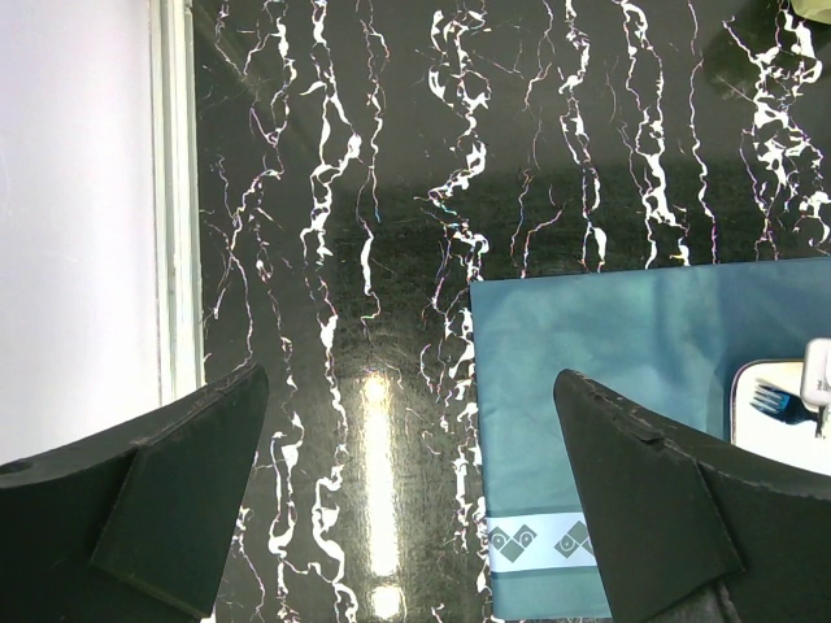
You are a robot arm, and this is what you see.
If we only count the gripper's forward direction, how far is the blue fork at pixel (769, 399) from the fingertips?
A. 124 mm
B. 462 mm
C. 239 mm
A. 124 mm
